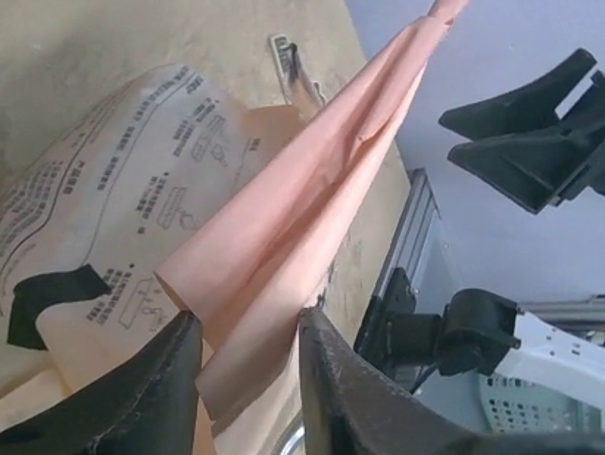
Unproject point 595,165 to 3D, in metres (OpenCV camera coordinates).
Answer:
(0.210, -0.044, 0.416)

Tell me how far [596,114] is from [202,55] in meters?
0.30

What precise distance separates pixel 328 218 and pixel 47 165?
0.18 meters

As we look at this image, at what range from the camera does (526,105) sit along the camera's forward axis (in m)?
0.46

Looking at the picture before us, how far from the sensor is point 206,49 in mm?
467

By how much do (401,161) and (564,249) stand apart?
0.31 metres

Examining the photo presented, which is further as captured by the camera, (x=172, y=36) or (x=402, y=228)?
(x=402, y=228)

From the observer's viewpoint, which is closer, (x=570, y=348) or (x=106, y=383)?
(x=106, y=383)

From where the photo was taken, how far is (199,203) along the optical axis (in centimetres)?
26.8

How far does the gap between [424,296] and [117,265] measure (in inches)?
26.67

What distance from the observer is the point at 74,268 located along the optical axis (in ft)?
0.77

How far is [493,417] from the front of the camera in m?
1.03

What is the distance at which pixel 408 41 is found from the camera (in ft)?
0.56

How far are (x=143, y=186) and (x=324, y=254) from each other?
13.7 centimetres

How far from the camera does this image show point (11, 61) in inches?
12.34

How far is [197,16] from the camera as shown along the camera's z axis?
0.46m

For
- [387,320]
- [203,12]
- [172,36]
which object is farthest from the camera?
[387,320]

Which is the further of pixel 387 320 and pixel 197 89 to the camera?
pixel 387 320

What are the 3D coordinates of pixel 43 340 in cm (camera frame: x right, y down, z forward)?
(-10.1, 4.4, 21.8)

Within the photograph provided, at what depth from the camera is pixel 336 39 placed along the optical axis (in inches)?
26.96

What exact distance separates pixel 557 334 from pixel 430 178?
345 mm

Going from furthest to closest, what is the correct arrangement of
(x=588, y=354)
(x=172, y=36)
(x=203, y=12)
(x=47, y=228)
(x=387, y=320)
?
(x=387, y=320) > (x=588, y=354) > (x=203, y=12) > (x=172, y=36) > (x=47, y=228)

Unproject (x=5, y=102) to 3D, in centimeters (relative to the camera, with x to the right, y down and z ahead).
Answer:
(-16.5, -6.9, 30.9)
